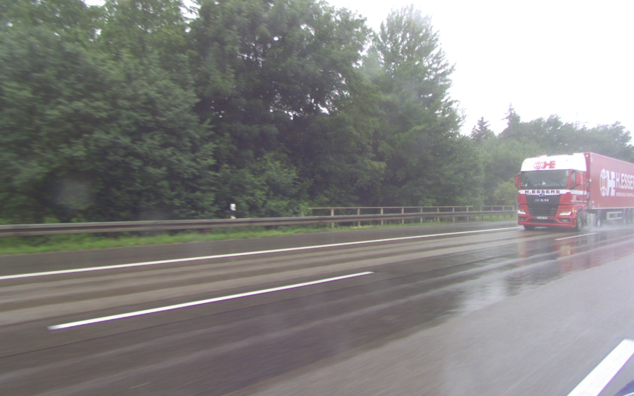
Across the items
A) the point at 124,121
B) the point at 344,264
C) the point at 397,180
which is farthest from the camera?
the point at 397,180

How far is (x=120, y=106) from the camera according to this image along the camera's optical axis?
14758 millimetres

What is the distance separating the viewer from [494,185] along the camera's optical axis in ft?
169

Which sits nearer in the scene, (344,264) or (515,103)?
(344,264)

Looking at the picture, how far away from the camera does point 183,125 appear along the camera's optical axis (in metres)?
18.4

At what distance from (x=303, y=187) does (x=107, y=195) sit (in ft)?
42.0

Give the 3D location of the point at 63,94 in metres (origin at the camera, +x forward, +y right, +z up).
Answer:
(12.93, -8.21, 3.23)

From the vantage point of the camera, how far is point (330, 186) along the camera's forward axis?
3217 centimetres

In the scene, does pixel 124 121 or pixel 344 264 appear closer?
pixel 344 264

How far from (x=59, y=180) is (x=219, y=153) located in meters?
7.53

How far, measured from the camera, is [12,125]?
516 inches

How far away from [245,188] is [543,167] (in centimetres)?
1523

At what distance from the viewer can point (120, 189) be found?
15512 mm

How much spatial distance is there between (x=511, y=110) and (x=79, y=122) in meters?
82.0

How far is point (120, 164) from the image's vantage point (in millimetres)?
15476

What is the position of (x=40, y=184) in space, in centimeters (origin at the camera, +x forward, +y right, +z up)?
(1416, -989, 48)

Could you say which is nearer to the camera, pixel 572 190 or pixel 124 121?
pixel 124 121

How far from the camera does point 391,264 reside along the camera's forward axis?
949cm

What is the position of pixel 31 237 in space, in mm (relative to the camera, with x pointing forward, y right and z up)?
(13673, -9878, -1317)

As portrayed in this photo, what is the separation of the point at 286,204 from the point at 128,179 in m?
8.55

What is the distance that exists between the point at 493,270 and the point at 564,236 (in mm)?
15182

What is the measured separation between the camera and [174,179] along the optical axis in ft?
57.0

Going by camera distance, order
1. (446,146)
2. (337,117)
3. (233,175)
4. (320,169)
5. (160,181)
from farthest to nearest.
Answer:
1. (446,146)
2. (320,169)
3. (337,117)
4. (233,175)
5. (160,181)
